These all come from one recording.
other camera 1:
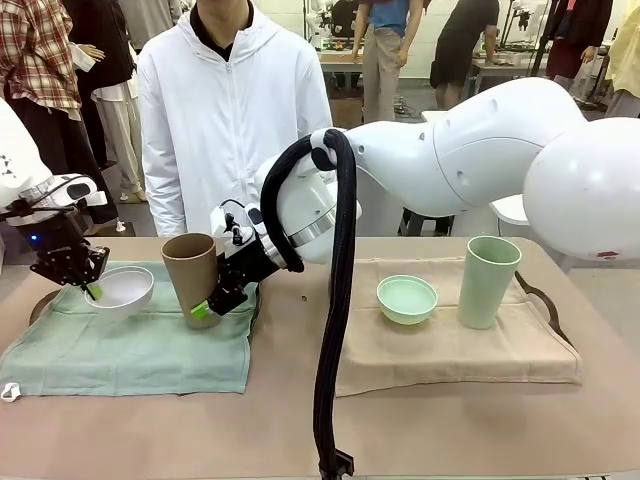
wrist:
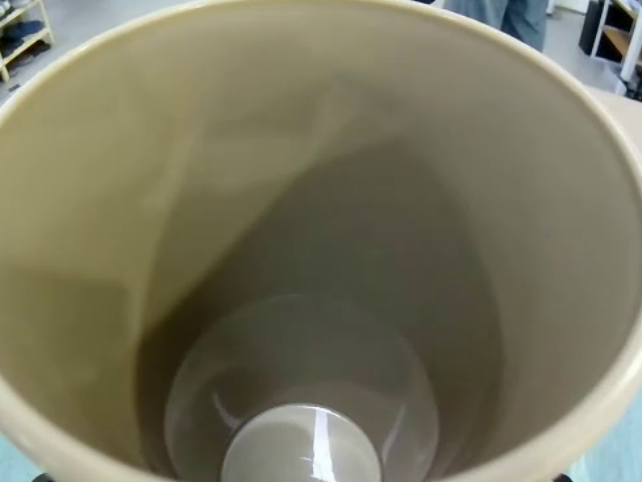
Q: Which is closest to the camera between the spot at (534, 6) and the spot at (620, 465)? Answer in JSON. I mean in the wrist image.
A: {"result": "spot at (620, 465)"}
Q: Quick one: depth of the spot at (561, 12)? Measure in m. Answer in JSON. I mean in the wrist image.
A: {"result_m": 3.02}
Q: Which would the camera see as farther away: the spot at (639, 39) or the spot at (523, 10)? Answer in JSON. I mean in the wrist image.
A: {"result": "spot at (639, 39)"}
